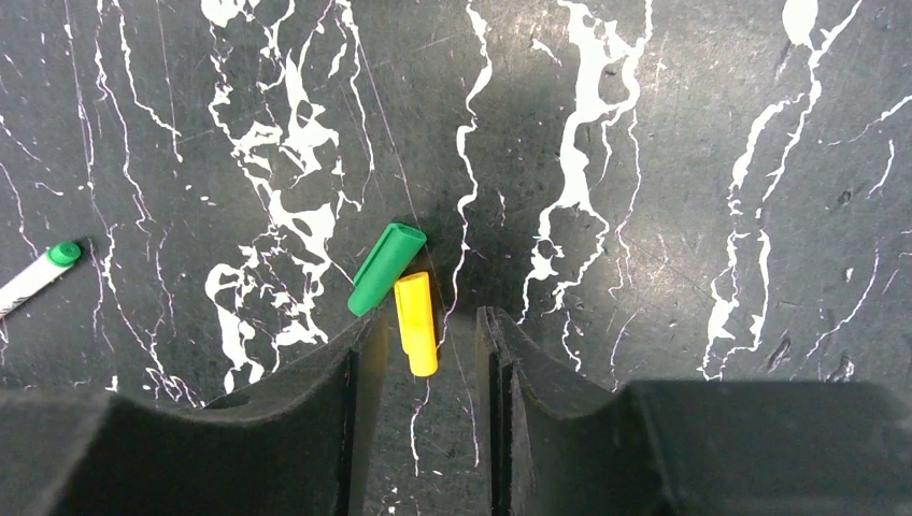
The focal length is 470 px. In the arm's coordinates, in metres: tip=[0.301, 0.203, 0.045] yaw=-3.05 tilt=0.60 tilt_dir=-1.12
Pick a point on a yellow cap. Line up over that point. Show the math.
Yellow cap: at (413, 287)
Going straight down, the gripper lands at: (452, 282)
Gap right in the image: about -0.013 m
Gap up in the image: about 0.000 m
Image right, in the arm's axes = (cos(yaw), sin(yaw)) = (cos(-3.05), sin(-3.05)) = (-0.996, -0.091)
Image up, in the arm's axes = (-sin(yaw), cos(yaw)) = (0.091, -0.996)
Move = gap right * image right + gap up * image up = -0.013 * (-0.996, -0.091) + 0.000 * (0.091, -0.996) = (0.013, 0.001) m
Goal = tip + move = (0.301, 0.203) + (0.013, 0.001) = (0.314, 0.204) m
Distance to move = sqrt(0.013^2 + 0.001^2) = 0.013 m
Already lined up (within 0.02 m)? 0.013 < 0.02, so yes
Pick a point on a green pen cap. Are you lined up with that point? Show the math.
Green pen cap: at (400, 242)
Going straight down, the gripper lands at: (452, 282)
Gap right in the image: about -0.017 m
Gap up in the image: about 0.018 m
Image right, in the arm's axes = (cos(yaw), sin(yaw)) = (cos(-3.05), sin(-3.05)) = (-0.996, -0.091)
Image up, in the arm's axes = (-sin(yaw), cos(yaw)) = (0.091, -0.996)
Move = gap right * image right + gap up * image up = -0.017 * (-0.996, -0.091) + 0.018 * (0.091, -0.996) = (0.019, -0.016) m
Goal = tip + move = (0.301, 0.203) + (0.019, -0.016) = (0.320, 0.187) m
Distance to move = sqrt(0.019^2 + (-0.016)^2) = 0.025 m
Lined up (within 0.02 m)? 0.025 >= 0.02, so no
